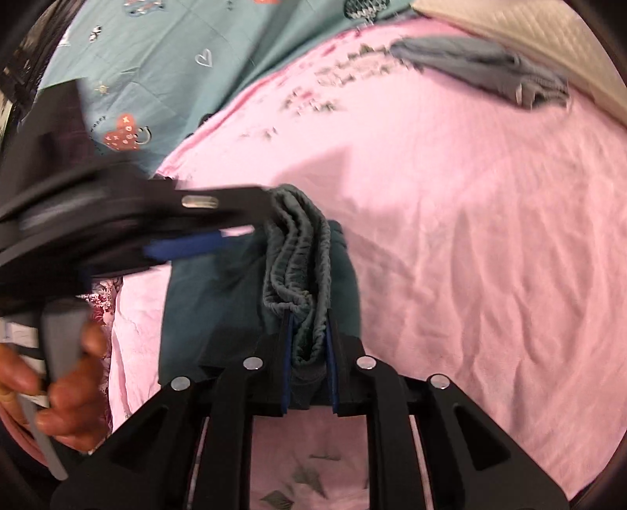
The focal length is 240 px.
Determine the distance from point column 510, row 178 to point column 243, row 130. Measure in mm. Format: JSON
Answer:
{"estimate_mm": 455}
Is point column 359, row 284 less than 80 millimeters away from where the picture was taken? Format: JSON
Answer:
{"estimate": false}
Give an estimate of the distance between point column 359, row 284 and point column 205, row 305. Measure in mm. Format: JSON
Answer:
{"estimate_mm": 138}
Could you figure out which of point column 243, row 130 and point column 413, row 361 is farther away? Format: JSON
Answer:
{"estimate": "point column 243, row 130"}
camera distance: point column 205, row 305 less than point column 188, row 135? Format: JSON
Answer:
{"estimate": true}
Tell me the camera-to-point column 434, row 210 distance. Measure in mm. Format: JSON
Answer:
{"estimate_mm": 161}
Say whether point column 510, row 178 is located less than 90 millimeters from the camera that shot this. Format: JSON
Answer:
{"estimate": false}
